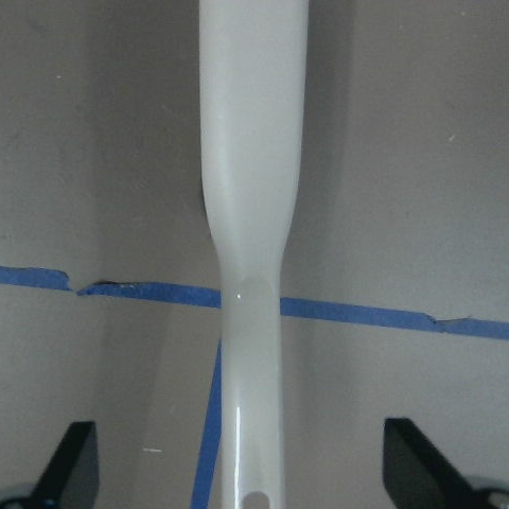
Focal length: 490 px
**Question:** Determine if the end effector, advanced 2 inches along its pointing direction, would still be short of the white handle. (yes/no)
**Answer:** No.

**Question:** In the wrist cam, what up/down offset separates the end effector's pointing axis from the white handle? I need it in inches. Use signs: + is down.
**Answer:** -5.3

